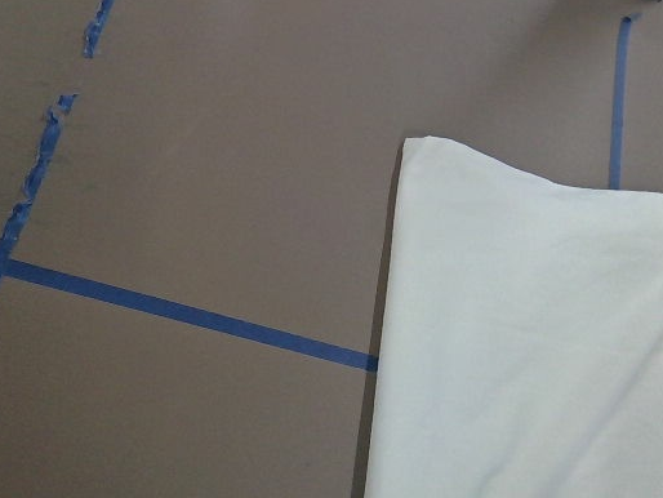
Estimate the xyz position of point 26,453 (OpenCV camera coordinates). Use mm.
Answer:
(-161, 108, 310)

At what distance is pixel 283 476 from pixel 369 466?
5.2cm

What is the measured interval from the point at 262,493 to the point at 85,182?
0.21 m

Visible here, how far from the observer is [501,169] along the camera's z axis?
447 millimetres

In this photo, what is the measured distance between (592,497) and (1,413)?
1.186 feet

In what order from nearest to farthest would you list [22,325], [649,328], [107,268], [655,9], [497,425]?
[22,325]
[107,268]
[497,425]
[649,328]
[655,9]

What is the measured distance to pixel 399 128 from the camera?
1.414ft

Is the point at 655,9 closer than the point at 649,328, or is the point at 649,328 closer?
the point at 649,328

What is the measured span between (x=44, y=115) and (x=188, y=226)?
0.11 m

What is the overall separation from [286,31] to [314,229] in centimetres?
14.7

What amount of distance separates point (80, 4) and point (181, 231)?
0.546ft

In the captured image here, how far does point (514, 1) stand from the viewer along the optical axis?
0.49 meters

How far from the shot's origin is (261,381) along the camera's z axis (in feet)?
1.17

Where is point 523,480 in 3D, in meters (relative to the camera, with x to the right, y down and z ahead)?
(0.120, 0.146, 0.386)

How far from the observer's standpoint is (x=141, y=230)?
35.8 centimetres

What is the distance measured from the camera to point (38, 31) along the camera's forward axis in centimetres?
37.0

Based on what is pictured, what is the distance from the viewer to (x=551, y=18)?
1.648ft

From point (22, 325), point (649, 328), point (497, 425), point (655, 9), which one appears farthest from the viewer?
point (655, 9)

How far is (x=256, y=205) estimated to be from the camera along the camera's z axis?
38.3cm

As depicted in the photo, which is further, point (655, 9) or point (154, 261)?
point (655, 9)

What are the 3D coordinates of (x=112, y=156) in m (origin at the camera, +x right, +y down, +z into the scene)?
(-0.135, -0.057, 0.364)

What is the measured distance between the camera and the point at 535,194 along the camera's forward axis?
451 mm

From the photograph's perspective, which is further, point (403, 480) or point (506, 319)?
point (506, 319)
